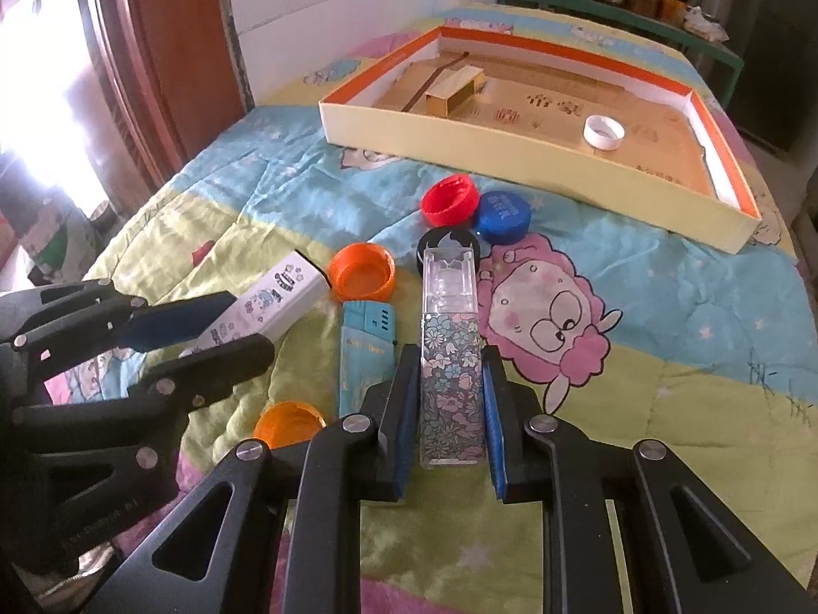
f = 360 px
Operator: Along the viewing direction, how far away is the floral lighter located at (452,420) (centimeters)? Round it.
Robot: 10 cm
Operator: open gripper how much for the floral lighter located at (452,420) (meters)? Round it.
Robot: 0.02 m
